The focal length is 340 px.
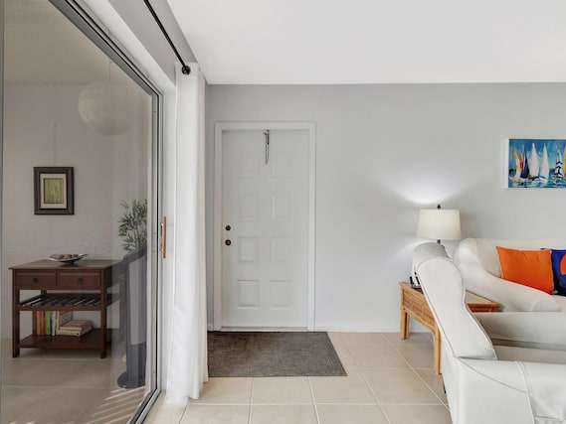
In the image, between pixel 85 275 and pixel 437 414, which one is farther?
pixel 437 414

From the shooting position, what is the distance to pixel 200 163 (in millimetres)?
2247

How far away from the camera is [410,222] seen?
341 cm

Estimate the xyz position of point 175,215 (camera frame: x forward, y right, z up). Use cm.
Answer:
(213, -68, -3)

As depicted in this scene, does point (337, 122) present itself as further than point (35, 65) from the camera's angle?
Yes

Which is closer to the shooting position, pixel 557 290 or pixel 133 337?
pixel 133 337

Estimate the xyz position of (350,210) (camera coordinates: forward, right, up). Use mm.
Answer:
(3395, 667, 20)

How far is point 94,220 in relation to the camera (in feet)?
4.69

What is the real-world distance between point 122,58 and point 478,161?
10.6 ft

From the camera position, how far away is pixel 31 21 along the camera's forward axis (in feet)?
3.34

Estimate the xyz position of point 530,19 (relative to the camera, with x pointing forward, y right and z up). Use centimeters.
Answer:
(223, 157, 123)

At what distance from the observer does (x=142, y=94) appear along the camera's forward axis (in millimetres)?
2028

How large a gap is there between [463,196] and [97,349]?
332cm

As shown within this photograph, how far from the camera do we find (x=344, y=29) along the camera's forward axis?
2317 mm

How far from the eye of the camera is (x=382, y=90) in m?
3.39

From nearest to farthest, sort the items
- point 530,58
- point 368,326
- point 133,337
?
point 133,337 < point 530,58 < point 368,326

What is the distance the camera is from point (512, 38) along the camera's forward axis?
2.47 metres

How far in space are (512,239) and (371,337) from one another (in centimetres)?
168

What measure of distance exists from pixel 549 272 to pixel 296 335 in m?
2.26

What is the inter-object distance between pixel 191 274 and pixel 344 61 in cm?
209

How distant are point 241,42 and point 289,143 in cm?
116

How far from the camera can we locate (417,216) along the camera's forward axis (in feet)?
11.2

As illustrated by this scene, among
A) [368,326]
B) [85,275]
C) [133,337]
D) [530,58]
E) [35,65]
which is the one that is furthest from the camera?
[368,326]
